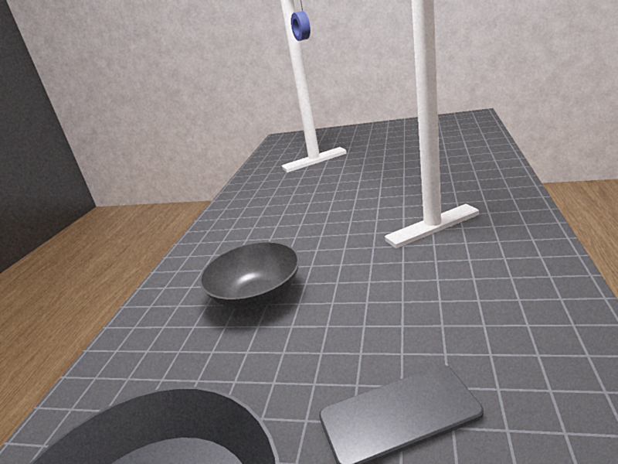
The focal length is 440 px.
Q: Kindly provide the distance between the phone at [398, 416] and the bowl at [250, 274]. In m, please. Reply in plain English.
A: A string stretched from the phone at [398, 416] to the bowl at [250, 274] would measure 0.327 m.
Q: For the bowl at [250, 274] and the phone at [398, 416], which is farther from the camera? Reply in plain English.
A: Of the bowl at [250, 274] and the phone at [398, 416], the one farther from the camera is the bowl.
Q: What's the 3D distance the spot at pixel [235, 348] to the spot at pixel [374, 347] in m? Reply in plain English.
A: The actual distance between the spot at pixel [235, 348] and the spot at pixel [374, 347] is close to 0.169 m.
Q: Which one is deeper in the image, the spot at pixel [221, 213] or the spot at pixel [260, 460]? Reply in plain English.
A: Between the spot at pixel [260, 460] and the spot at pixel [221, 213], the object deeper in the scene is the spot at pixel [221, 213].
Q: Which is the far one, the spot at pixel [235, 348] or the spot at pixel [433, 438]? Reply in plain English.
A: Of the spot at pixel [235, 348] and the spot at pixel [433, 438], the one with the larger depth is the spot at pixel [235, 348].
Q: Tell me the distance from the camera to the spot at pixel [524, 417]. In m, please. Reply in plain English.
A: The spot at pixel [524, 417] appears at a camera distance of 0.397 m.
